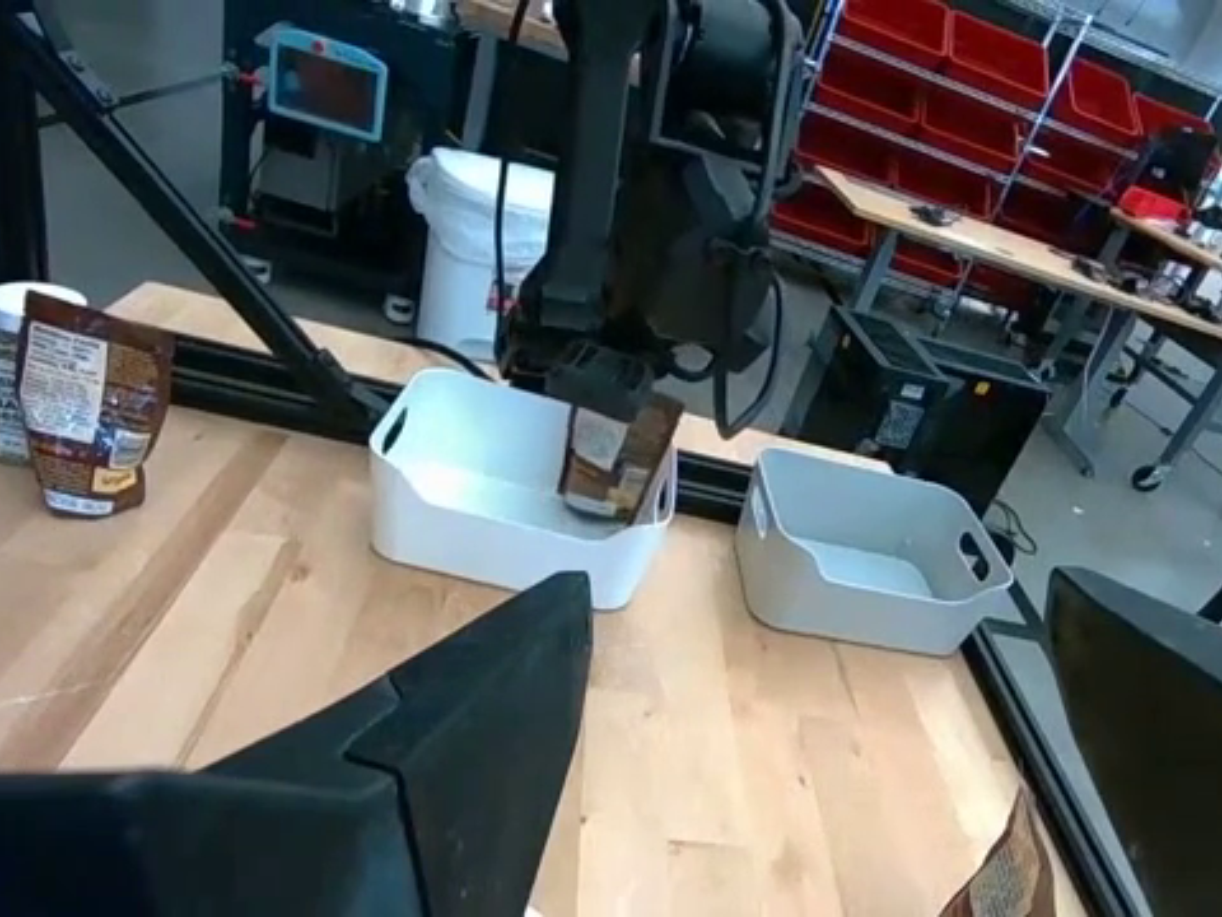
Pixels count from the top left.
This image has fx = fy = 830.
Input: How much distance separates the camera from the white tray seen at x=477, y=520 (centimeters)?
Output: Approximately 49.7 cm.
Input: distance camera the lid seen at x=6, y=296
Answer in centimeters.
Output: I'd estimate 46.3 cm.
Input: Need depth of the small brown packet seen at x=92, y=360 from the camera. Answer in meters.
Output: Looks like 0.458 m.
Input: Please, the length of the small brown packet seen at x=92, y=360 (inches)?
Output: Looks like 4.7 in.
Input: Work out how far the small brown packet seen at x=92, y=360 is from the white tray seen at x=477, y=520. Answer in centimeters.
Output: About 22.9 cm.
